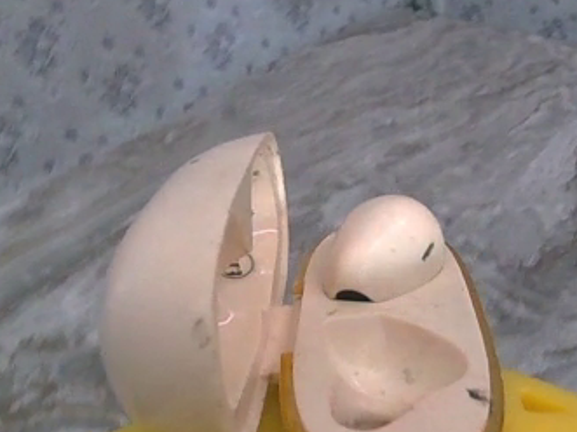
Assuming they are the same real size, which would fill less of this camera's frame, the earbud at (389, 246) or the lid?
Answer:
The earbud
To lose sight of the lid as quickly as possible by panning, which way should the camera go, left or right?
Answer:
Right
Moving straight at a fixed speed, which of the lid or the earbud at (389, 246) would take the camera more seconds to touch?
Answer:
The earbud
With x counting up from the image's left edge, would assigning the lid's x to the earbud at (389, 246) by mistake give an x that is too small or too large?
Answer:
Too small
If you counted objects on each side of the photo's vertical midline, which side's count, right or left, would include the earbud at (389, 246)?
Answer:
Right
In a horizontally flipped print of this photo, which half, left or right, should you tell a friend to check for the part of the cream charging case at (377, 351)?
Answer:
Left
